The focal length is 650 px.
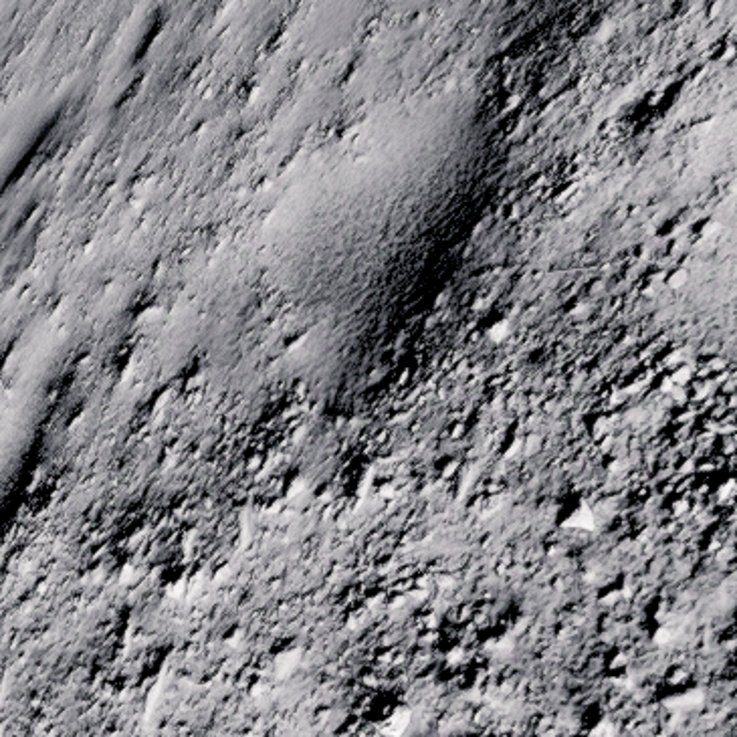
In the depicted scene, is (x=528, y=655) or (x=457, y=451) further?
(x=457, y=451)

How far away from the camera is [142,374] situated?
2612 millimetres

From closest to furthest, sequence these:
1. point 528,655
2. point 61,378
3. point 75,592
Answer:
1. point 528,655
2. point 75,592
3. point 61,378

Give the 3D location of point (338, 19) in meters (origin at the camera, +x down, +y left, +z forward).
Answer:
(-1.41, 0.13, 2.68)

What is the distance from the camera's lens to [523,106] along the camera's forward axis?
1904 millimetres

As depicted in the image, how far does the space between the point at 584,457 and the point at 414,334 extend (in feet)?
1.96

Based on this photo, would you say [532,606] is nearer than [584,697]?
No

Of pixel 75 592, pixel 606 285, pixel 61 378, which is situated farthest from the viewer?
pixel 61 378

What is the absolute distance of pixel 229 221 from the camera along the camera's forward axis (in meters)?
2.63

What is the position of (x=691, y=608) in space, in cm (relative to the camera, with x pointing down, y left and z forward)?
(45, -59, 122)

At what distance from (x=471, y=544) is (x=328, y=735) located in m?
0.60

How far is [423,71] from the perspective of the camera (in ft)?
7.31

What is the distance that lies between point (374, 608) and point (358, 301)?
35.8 inches

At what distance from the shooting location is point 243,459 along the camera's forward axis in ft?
6.78

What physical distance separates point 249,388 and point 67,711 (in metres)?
1.29

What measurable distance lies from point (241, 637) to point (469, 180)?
147cm

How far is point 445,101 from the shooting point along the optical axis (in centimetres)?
211

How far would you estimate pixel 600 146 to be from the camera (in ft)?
5.58

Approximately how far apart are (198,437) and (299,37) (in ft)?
5.85

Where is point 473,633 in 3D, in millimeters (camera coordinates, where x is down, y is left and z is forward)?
(591, -229, 1435)

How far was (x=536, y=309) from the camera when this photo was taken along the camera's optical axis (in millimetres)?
1635

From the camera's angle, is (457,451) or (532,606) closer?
(532,606)

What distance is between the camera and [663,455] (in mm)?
1348
